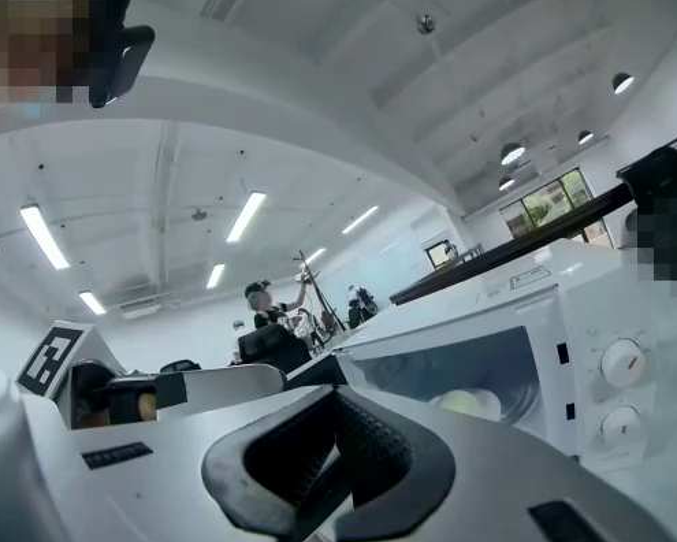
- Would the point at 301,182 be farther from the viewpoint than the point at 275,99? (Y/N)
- Y
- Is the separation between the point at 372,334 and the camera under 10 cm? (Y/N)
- N
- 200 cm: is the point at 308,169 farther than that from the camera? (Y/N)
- Y
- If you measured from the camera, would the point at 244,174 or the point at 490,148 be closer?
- the point at 244,174
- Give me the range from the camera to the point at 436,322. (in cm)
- 23 cm
